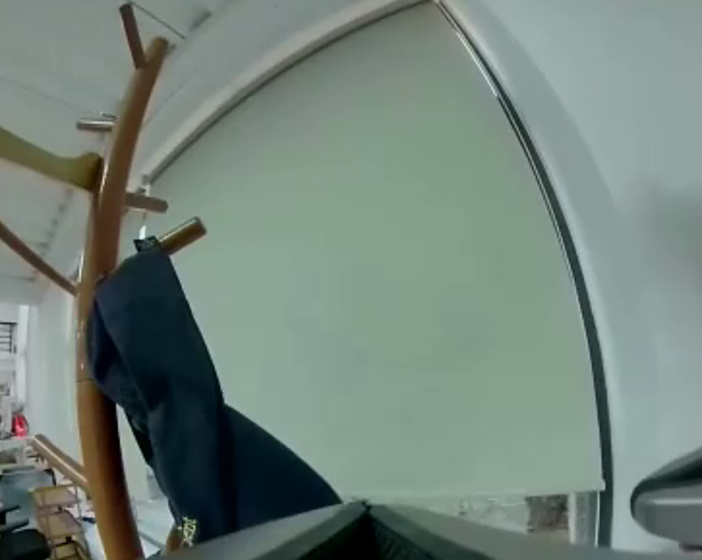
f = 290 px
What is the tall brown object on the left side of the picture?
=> A wooden coat rack
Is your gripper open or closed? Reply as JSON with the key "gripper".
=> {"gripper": "unclear"}
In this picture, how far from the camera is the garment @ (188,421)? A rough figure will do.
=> approximately 14 centimeters
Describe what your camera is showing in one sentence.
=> A dark navy garment hangs from a peg on a brown wooden coat rack, in front of a large pale blind in a white-walled room.
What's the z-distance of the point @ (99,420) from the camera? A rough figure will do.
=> approximately 17 centimeters
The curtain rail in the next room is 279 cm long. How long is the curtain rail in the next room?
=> 279 cm
